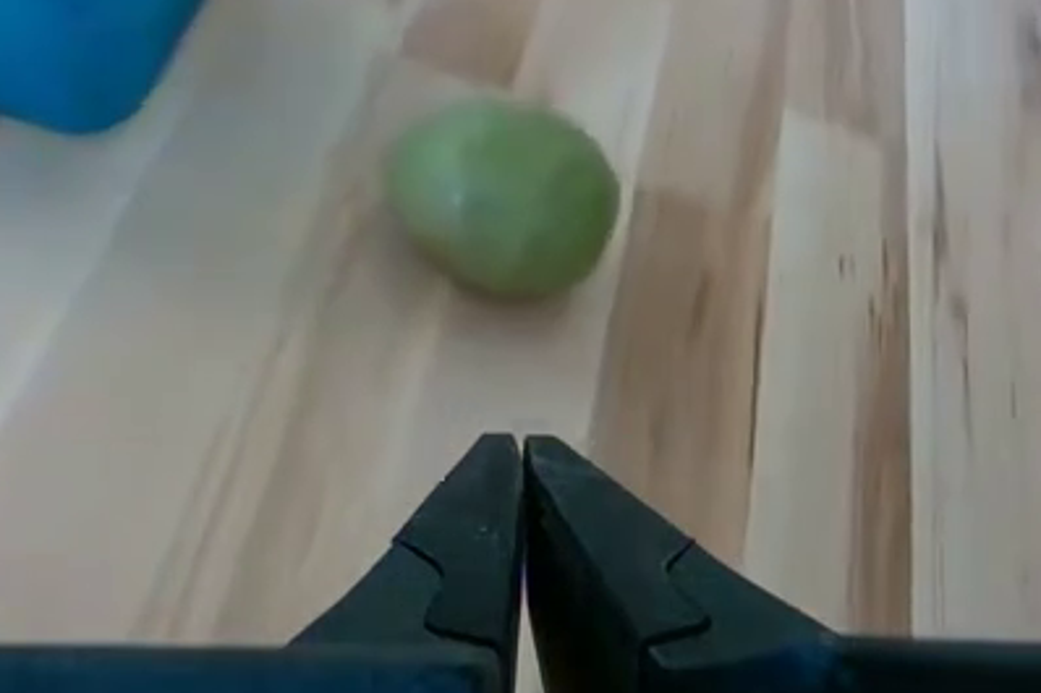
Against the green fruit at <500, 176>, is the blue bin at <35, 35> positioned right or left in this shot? left
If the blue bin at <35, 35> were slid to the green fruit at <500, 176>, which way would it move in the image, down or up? down
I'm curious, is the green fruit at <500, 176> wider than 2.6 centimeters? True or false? true
